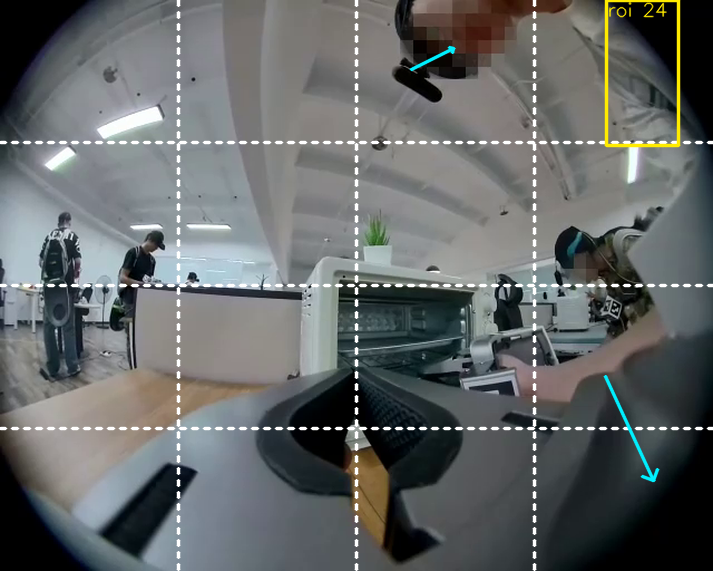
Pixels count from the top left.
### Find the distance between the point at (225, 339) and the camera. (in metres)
0.38

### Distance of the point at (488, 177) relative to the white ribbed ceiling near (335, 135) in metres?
2.94

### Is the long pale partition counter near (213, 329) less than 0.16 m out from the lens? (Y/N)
N

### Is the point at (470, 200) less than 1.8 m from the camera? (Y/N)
N

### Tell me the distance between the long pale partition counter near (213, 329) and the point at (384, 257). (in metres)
0.47

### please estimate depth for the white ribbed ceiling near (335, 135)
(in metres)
2.17

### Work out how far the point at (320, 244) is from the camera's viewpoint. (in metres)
5.68

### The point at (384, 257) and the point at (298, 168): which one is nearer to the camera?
point at (384, 257)

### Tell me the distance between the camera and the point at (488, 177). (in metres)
2.40

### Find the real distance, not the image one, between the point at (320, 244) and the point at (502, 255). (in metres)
5.79

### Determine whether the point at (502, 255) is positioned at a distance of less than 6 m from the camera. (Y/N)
Y

